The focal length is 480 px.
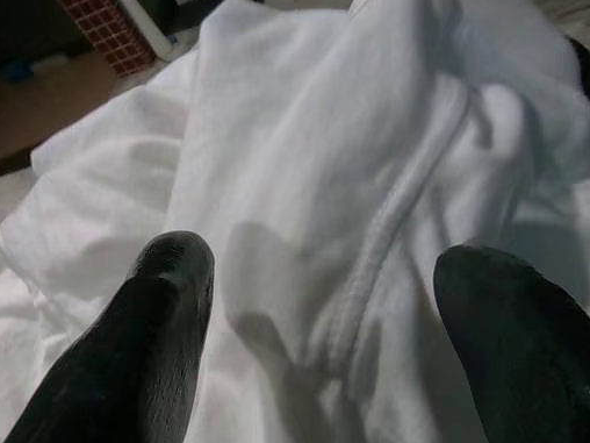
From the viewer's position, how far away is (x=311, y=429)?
0.387 ft

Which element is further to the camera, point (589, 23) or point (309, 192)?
point (589, 23)

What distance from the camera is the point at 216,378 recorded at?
132 mm

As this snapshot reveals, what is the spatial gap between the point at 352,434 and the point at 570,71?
158 millimetres

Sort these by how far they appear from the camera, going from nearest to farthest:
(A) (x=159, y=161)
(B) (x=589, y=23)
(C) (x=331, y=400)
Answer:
(C) (x=331, y=400) < (A) (x=159, y=161) < (B) (x=589, y=23)

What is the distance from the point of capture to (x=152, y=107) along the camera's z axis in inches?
7.08

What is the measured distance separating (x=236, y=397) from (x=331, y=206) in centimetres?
5.8

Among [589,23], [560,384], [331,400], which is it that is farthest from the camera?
[589,23]

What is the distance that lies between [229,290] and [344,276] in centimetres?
3.2

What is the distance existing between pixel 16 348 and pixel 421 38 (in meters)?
0.27

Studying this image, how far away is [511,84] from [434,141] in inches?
2.43

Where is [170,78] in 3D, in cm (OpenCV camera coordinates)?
(-4.8, -5.4, 18.2)

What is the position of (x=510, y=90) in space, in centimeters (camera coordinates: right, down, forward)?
(7.5, -4.6, 16.6)

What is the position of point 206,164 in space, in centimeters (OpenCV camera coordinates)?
(-2.9, -1.8, 15.4)

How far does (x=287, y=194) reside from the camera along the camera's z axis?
0.13 m

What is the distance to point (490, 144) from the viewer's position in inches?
5.49

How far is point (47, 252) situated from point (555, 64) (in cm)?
21.2

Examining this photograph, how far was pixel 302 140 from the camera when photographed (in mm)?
133

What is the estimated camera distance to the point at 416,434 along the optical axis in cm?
11.2

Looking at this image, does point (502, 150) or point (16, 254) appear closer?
point (502, 150)

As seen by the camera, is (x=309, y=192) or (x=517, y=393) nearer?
(x=517, y=393)

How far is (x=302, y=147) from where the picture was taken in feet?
0.43

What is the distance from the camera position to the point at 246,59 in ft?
0.55
